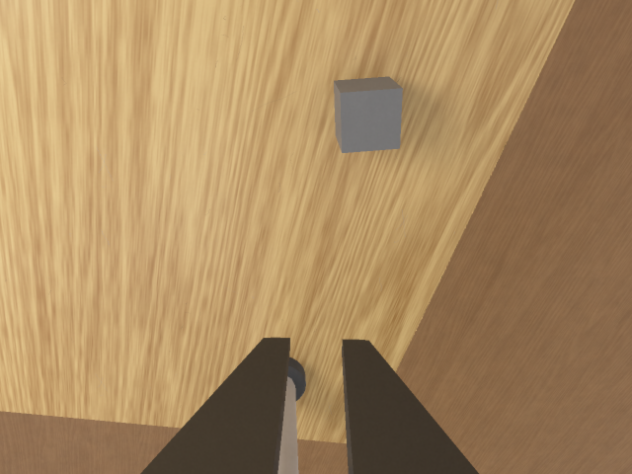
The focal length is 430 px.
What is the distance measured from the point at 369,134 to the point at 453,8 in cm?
13.6

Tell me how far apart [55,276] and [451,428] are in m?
2.102

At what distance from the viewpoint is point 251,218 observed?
47.8cm

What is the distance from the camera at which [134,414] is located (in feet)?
2.056

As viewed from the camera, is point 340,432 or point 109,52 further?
point 340,432

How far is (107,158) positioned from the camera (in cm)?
43.2

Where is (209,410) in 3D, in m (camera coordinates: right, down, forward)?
(-0.020, 0.033, 0.082)

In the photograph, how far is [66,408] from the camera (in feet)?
2.003

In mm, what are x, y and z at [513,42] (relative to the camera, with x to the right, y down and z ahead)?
(185, -182, 403)

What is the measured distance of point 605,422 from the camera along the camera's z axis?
2.193 meters

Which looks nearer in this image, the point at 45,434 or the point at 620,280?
the point at 620,280

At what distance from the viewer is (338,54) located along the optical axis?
1.306 ft

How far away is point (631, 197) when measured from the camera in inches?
59.95

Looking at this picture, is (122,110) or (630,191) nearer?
(122,110)

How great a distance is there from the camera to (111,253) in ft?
1.600

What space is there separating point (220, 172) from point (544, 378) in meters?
2.057

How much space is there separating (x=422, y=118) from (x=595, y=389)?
220.5 cm
